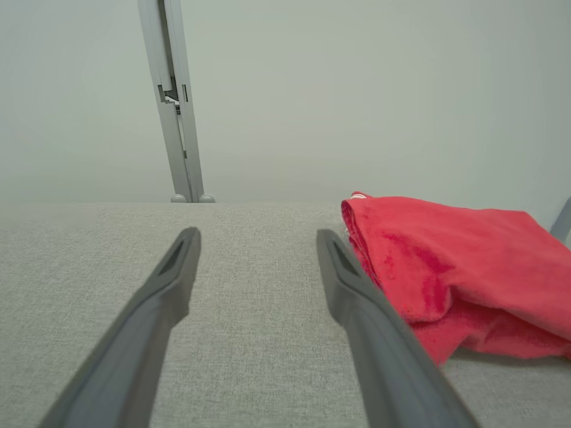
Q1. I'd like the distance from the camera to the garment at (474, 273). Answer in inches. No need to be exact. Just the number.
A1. 8

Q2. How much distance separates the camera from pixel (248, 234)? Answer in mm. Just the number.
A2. 351

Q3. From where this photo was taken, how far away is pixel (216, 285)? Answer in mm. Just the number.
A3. 270

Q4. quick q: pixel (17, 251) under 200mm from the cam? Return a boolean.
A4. False

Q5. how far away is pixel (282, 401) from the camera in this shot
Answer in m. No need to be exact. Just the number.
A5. 0.19

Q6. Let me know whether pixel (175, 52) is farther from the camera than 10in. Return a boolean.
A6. True

